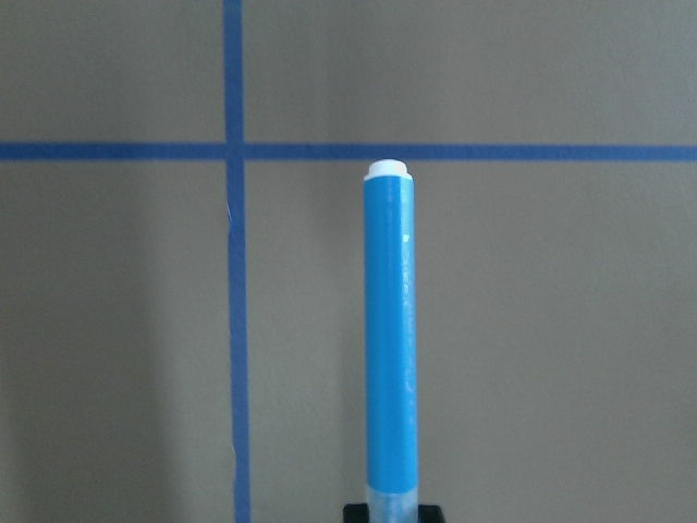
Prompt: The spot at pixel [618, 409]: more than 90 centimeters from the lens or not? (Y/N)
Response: N

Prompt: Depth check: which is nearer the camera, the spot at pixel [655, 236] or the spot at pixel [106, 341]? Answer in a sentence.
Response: Of the spot at pixel [655, 236] and the spot at pixel [106, 341], nearest the camera position is the spot at pixel [106, 341].

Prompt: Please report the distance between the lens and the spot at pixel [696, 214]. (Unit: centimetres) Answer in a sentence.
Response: The distance between the lens and the spot at pixel [696, 214] is 33.5 centimeters.

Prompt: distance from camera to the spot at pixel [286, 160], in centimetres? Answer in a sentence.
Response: The estimated depth of the spot at pixel [286, 160] from the camera is 29.0 centimeters.

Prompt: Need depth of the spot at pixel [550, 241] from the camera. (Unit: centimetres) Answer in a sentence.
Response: The estimated depth of the spot at pixel [550, 241] from the camera is 32.1 centimeters.

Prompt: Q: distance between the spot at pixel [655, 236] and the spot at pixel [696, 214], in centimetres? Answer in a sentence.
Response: distance from the spot at pixel [655, 236] to the spot at pixel [696, 214] is roughly 3.3 centimeters

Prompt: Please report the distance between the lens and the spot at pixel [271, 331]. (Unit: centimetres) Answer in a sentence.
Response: The distance from the camera to the spot at pixel [271, 331] is 30.3 centimeters.

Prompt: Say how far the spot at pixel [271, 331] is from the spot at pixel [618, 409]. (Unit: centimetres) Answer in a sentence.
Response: From the spot at pixel [271, 331] to the spot at pixel [618, 409] it is 24.4 centimeters.

